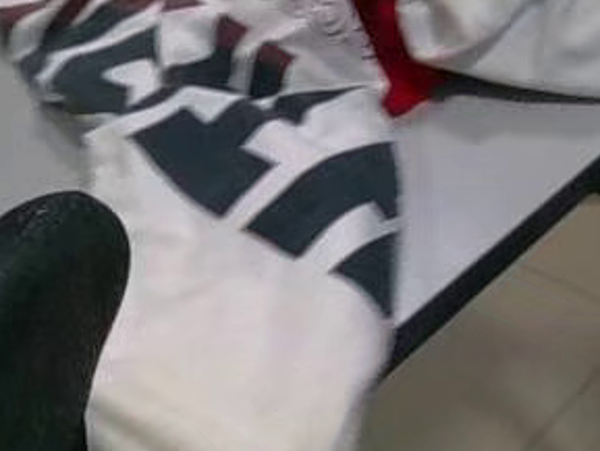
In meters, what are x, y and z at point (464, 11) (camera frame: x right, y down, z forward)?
(0.076, -0.098, 0.386)

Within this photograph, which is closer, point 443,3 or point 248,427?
point 248,427

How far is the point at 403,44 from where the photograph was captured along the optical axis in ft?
1.33

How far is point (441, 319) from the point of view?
297mm

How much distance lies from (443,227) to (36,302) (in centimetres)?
26.0

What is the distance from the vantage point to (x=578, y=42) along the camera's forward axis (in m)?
0.39

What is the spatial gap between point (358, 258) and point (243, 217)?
1.83 inches

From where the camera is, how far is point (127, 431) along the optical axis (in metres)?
0.24

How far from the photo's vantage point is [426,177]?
0.36 meters

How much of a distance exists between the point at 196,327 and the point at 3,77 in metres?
0.27

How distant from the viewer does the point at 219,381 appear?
251mm

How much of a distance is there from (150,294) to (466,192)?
13.6 cm

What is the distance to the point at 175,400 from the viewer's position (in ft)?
0.80

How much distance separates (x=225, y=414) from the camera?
0.24m

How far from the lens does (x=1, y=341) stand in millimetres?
70

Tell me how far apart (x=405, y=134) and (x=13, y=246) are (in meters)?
0.32

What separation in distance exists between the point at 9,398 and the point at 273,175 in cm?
23.7

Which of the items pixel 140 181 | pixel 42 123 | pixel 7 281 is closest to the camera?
pixel 7 281

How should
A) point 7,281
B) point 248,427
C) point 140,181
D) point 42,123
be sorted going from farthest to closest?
point 42,123
point 140,181
point 248,427
point 7,281

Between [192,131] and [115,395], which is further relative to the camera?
[192,131]

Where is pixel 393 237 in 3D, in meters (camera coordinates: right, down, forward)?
(0.032, 0.004, 0.292)

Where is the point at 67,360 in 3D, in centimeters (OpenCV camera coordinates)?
(-2.3, 1.3, 8.6)

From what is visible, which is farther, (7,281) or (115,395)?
(115,395)
